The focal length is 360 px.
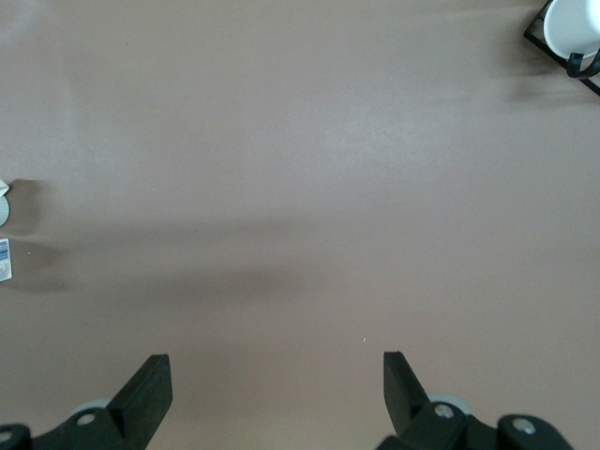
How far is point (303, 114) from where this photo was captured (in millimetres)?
573

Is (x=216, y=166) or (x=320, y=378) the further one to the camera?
(x=320, y=378)

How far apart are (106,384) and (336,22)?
0.740 m

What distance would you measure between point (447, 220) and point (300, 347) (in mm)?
331

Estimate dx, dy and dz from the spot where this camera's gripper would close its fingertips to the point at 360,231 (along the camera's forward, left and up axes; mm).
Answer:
(437, -107, 52)

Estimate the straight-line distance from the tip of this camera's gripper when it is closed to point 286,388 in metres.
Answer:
0.542

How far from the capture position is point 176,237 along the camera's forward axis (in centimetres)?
61.3

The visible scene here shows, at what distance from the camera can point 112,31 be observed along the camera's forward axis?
56.1 cm

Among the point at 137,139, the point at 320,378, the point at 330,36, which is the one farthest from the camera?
the point at 320,378

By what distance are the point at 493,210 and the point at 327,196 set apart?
0.890 feet

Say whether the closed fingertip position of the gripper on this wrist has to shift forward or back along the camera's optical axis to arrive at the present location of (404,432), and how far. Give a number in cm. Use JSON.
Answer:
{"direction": "back", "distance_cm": 6.9}

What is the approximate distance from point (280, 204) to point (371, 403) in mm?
394

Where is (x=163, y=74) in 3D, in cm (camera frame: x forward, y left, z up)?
(56.9, 21.9, 24.0)

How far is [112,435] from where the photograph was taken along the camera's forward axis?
0.095 meters

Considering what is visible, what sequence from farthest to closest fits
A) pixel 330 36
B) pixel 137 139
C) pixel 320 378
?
pixel 320 378, pixel 137 139, pixel 330 36

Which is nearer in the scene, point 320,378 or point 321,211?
point 321,211

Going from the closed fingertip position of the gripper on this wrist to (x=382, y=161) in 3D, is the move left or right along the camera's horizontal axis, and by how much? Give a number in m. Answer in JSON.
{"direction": "right", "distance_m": 0.140}

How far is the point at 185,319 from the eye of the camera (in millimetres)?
637

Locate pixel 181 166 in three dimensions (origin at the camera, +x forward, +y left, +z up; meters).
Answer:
(0.593, 0.198, 0.098)

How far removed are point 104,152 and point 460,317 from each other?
0.659m

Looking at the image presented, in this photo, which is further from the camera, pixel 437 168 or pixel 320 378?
pixel 320 378

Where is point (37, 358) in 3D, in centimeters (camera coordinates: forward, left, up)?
(65.9, 48.7, -24.2)

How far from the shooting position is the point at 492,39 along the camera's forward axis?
0.545 meters

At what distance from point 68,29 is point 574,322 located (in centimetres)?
95.6

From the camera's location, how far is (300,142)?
1.902 ft

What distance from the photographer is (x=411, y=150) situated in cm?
57.6

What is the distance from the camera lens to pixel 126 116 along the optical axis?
582 mm
